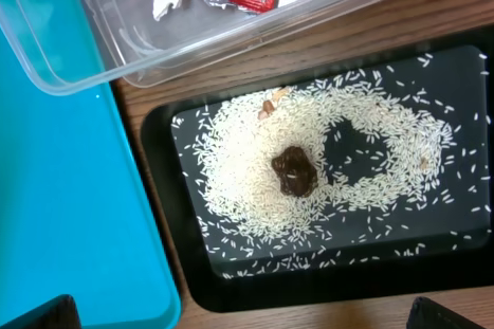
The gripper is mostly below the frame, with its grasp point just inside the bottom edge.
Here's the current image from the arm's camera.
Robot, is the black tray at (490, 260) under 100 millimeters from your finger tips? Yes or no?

No

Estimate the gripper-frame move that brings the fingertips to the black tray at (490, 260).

206 millimeters to the right, then 101 millimeters down, then 163 millimeters forward

